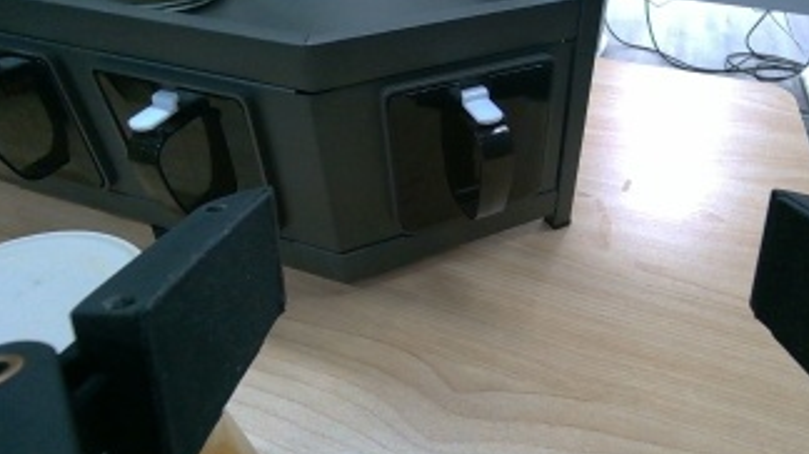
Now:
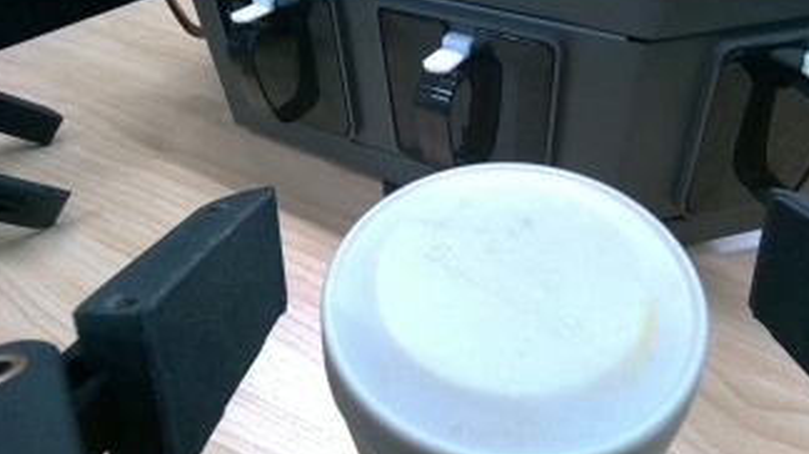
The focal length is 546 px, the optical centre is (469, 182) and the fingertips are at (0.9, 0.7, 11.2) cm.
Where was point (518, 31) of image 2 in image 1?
[211, 88]
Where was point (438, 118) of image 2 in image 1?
[152, 170]
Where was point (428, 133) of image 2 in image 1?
[149, 184]
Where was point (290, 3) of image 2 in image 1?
[17, 65]
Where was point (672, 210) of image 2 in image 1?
[395, 229]
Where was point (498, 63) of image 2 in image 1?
[217, 114]
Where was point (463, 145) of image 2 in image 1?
[210, 188]
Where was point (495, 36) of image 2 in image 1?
[195, 92]
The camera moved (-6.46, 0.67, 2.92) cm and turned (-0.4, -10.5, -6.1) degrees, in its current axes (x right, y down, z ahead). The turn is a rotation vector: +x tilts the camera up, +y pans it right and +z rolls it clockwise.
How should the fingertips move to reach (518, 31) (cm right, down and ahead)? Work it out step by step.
In image 1: (211, 88)
Lens distortion: small
Without the rotation = (211, 88) rotated by (0.4, 10.5, 6.1) degrees = (335, 70)
Parallax in x = 335 - 518 = -183 px
Pixels from centre = 335 - 469 = -134 px
Depth = (focal length * move right - pixels from centre * move ahead) / parallax = (546 * (-6.46) - (-134) * 2.92) / (-183) = (-3527.16 - (-391.28)) / (-183) = -3135.88 / (-183) = 17.1 cm
Right of the camera = (x - centre x) * depth / focal length = (518 - 469) * 17.1 / 546 = 1.5 cm
Down from the camera = (y - centre y) * depth / focal length = (31 - 182) * 17.1 / 546 = -4.7 cm
Offset = (right, down, depth) - fingertips = (1.5, -4.7, 17.1) - (0.9, 0.7, 11.2) = (0.6, -5.4, 5.9) cm
Is that point where the fingertips would close? no
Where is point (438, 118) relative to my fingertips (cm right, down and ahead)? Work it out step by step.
In image 1: (152, 170)
Lens distortion: small
Without the rotation = (152, 170) rotated by (0.4, 10.5, 6.1) degrees = (277, 141)
Parallax in x = 277 - 438 = -161 px
Pixels from centre = 277 - 469 = -192 px
Depth = (focal length * move right - pixels from centre * move ahead) / parallax = (546 * (-6.46) - (-192) * 2.92) / (-161) = (-3527.16 - (-560.64)) / (-161) = -2966.52 / (-161) = 18.4 cm
Right of the camera = (x - centre x) * depth / focal length = (438 - 469) * 18.4 / 546 = -1.0 cm
Down from the camera = (y - centre y) * depth / focal length = (118 - 182) * 18.4 / 546 = -2.2 cm
Offset = (right, down, depth) - fingertips = (-1.0, -2.2, 18.4) - (0.9, 0.7, 11.2) = (-1.9, -2.9, 7.2) cm
Is that point where the fingertips would close? no
